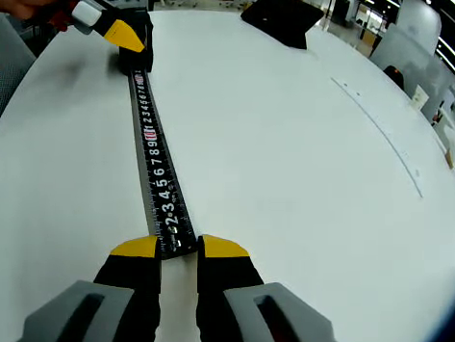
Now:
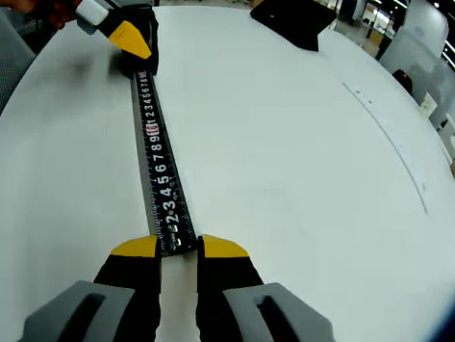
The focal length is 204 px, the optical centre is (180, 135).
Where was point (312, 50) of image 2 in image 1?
[300, 48]
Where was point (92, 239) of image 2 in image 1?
[92, 218]
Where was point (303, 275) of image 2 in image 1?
[298, 252]
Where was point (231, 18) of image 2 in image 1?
[223, 22]
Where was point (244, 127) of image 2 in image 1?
[235, 117]
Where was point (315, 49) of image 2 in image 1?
[304, 47]
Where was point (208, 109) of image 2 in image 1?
[200, 101]
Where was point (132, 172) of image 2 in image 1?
[130, 157]
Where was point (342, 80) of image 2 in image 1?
[331, 76]
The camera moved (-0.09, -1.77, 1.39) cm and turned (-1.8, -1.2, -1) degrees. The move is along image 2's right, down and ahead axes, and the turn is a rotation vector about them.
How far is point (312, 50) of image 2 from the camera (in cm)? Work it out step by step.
Match in image 1: (300, 48)
Lens distortion: too large to triangulate
Estimated depth ≈ 38.2 cm
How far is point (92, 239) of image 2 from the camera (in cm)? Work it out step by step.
Match in image 1: (92, 218)
Lens distortion: too large to triangulate
Estimated depth ≈ 12.2 cm
